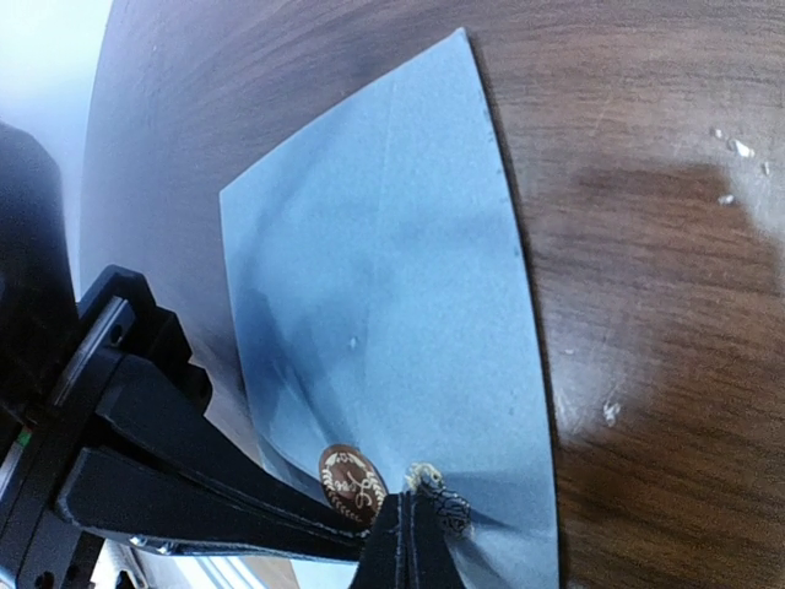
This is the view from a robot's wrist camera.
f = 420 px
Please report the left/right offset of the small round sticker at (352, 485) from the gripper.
1.5 cm to the left
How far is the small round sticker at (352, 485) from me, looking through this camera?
approx. 11.0 cm
